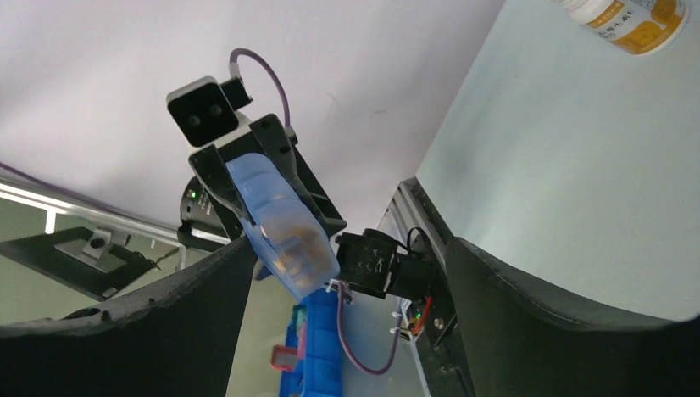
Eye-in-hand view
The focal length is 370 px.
Estimate the true distance between the spot at pixel x=250, y=232 and the spot at pixel x=678, y=238. Round it. Answer: 29 centimeters.
Estimate the true distance between the spot at pixel x=141, y=364 and the spot at pixel x=395, y=19. Round it. Answer: 72 centimeters.
Estimate the true distance between the spot at pixel x=79, y=104 and the spot at pixel x=496, y=171. Round it. Answer: 76 centimeters.
How far is the spot at pixel x=395, y=19 from where the picture was taken? Round it. Answer: 68 centimeters.
Determine whether the spot at pixel x=275, y=118 or the spot at pixel x=250, y=232 is closer to the camera. Answer: The spot at pixel x=250, y=232.
Find the depth of the spot at pixel x=79, y=104. Round it. Answer: 70 centimeters.
I want to know how far the spot at pixel x=678, y=238 is from the camera. Round it. Answer: 26 centimeters.
